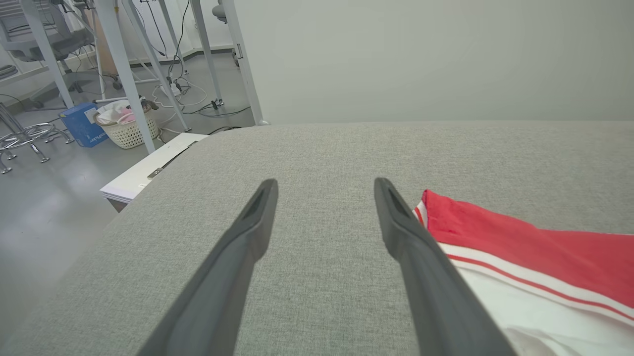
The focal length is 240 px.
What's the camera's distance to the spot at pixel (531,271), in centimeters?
16.5cm
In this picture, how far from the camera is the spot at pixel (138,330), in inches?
7.2in
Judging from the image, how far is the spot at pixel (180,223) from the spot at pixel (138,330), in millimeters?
111mm
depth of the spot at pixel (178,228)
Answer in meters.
0.265m
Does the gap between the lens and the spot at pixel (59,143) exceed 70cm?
Yes
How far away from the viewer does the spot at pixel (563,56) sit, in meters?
0.481m
